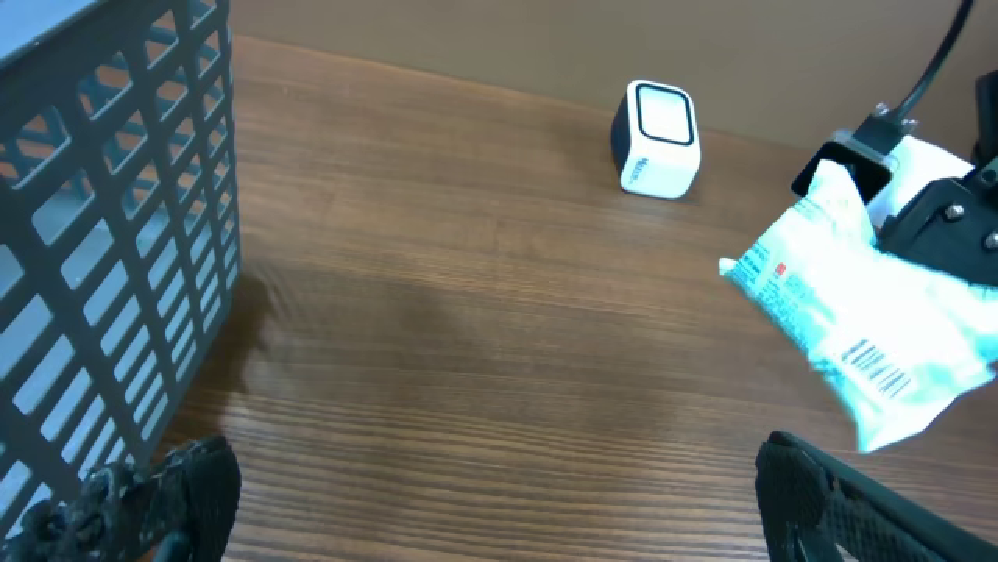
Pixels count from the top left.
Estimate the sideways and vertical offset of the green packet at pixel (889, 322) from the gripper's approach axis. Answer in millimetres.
The gripper should go 181 mm right and 47 mm down.
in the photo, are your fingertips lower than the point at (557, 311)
Yes.
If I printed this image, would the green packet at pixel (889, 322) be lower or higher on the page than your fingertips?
The green packet at pixel (889, 322) is higher in the image.
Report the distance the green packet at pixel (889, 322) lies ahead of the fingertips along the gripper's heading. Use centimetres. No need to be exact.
13 cm or so.
